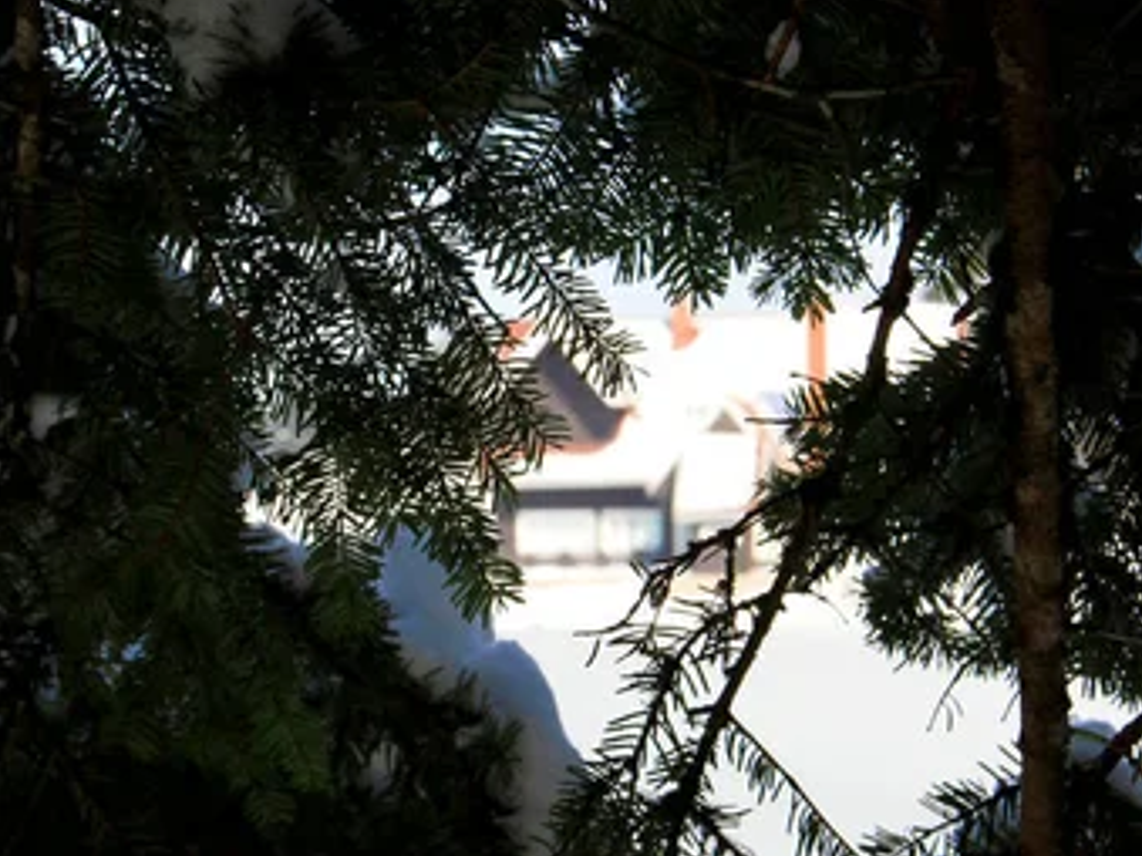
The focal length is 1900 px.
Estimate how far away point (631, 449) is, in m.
2.165
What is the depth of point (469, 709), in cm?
182.4
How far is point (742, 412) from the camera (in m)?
2.099
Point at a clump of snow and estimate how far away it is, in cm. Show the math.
Pixel: (486, 685)
Endpoints: (392, 544), (547, 850)
Span in pixels = sqrt((547 - 392)**2 + (850 - 544)**2) = 343 px
True span ~ 34.6 cm
Depth = focal length * true span / span in pixels = 1900 * 34.6 / 343 = 191.7 cm
